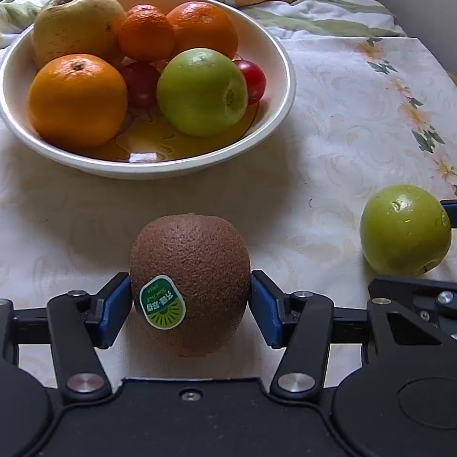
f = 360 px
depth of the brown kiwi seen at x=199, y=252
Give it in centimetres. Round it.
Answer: The brown kiwi seen at x=199, y=252 sits about 13 cm away.
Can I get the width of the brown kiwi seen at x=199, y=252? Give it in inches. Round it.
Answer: I'd estimate 2 in.
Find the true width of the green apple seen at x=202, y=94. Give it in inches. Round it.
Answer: Around 2 in across.
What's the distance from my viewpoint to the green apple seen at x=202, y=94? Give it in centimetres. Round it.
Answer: The green apple seen at x=202, y=94 sits about 18 cm away.
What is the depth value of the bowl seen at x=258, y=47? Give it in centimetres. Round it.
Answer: Its depth is about 24 cm.
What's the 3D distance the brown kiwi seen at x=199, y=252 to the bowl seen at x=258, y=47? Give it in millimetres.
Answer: Best guess: 182 mm.
